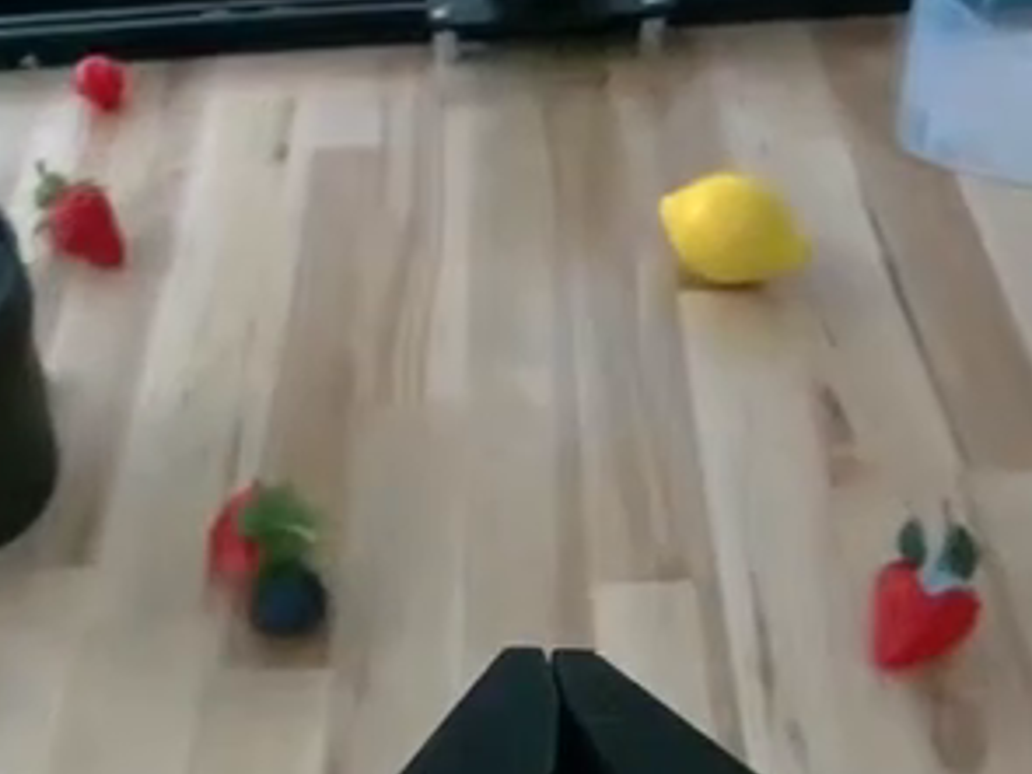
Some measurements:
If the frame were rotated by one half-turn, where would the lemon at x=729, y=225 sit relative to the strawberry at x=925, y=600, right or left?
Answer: right
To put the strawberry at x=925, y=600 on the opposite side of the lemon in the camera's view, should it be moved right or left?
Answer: left
